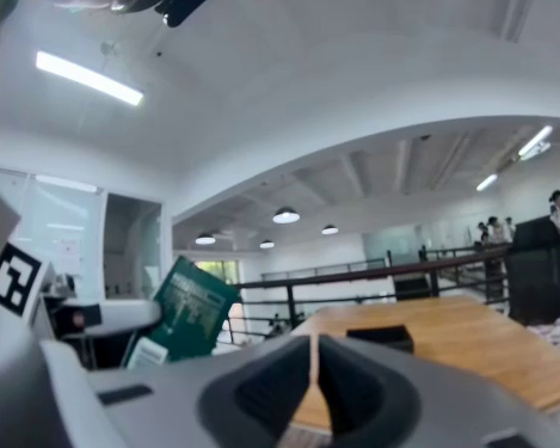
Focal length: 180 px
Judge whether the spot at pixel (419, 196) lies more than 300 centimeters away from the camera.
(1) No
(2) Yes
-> 2
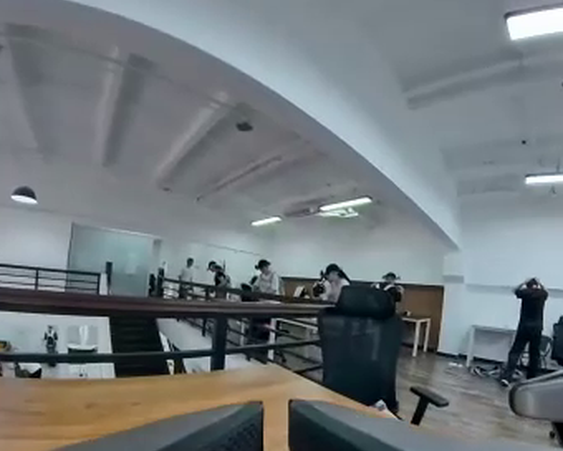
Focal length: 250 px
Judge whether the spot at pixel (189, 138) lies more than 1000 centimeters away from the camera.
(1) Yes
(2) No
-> 2
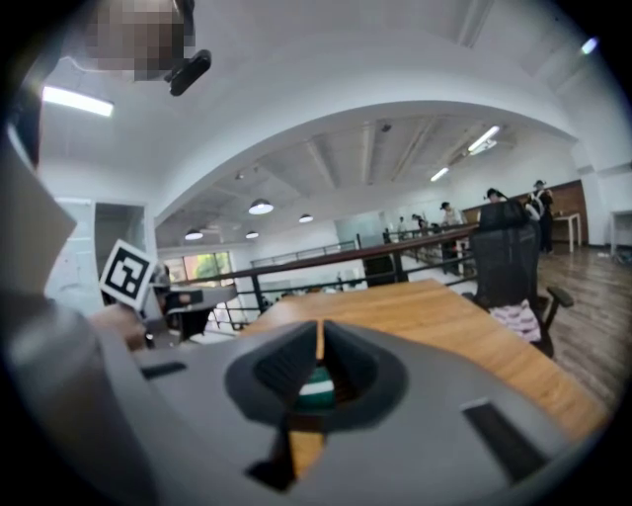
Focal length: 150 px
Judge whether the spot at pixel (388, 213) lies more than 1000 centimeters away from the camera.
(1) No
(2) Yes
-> 1
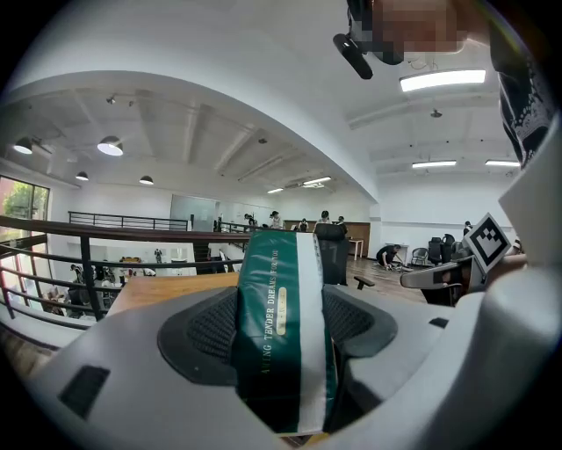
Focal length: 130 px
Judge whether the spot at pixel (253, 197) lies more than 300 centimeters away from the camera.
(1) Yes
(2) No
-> 1
